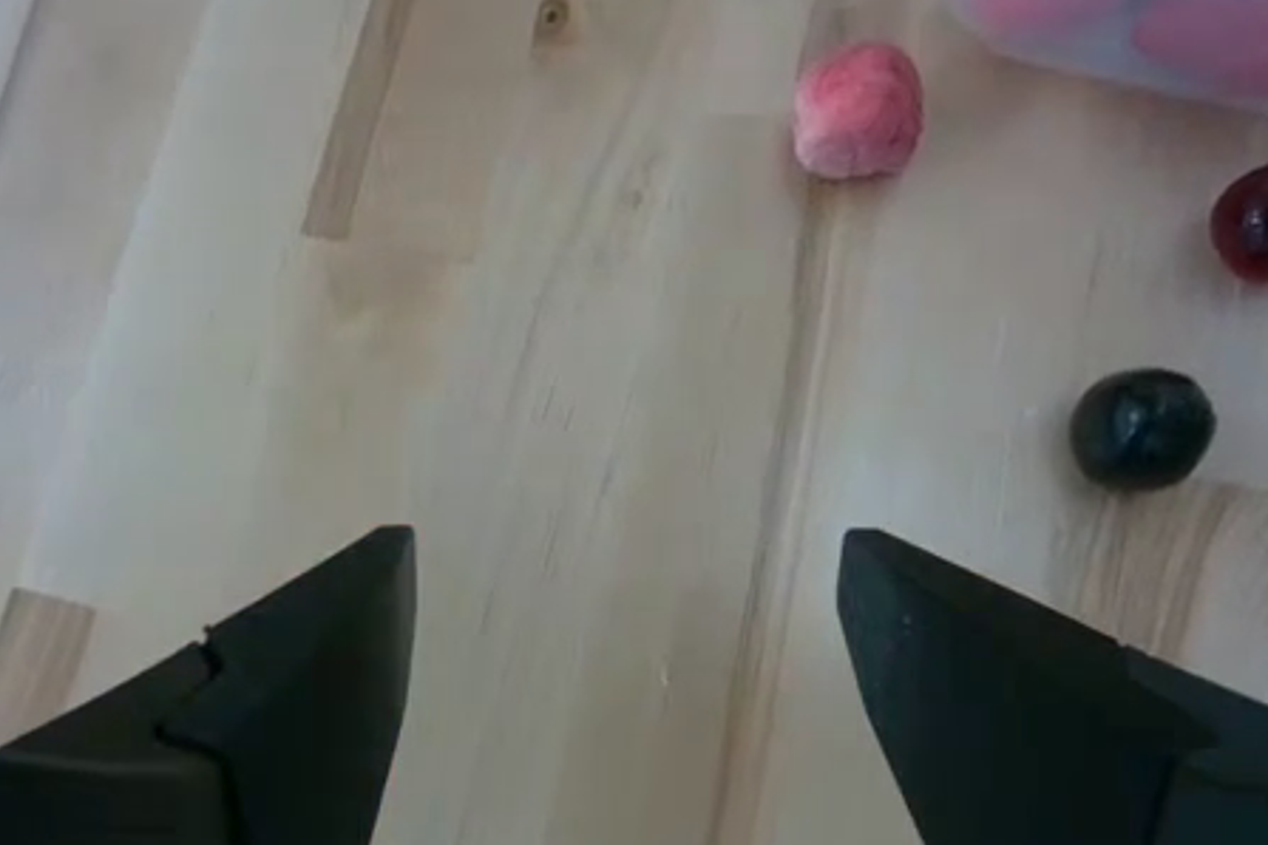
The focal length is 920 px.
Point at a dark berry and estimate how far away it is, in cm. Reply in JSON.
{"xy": [1141, 426], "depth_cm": 17.1}
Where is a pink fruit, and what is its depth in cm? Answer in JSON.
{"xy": [1260, 43], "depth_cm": 17.6}
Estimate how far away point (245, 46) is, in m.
0.236
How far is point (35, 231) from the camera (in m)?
0.232
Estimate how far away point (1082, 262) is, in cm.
19.7
